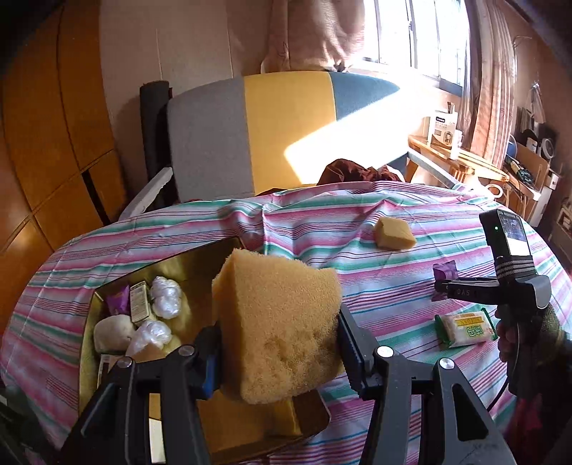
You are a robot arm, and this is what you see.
<question>Find the depth of the large sponge at pixel column 277, row 328. Roughly is fine.</question>
<answer>8 centimetres</answer>
<question>Find the depth of the spot at column 210, row 207. Roughly is fine.</question>
<answer>49 centimetres</answer>
<question>Find the depth of the gold box at pixel column 200, row 264. Roughly is fine.</question>
<answer>33 centimetres</answer>
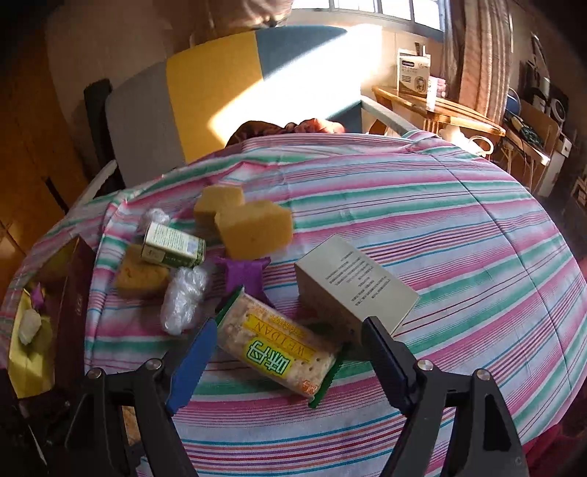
<question>Find the depth of the purple wrapper at pixel column 244, row 273. Roughly is fine.</question>
<answer>20 centimetres</answer>
<question>Find the depth of the green carton at pixel column 172, row 246. Roughly is fine.</question>
<answer>21 centimetres</answer>
<question>Find the depth of the sponge at pixel column 141, row 277. Roughly is fine.</question>
<answer>22 centimetres</answer>
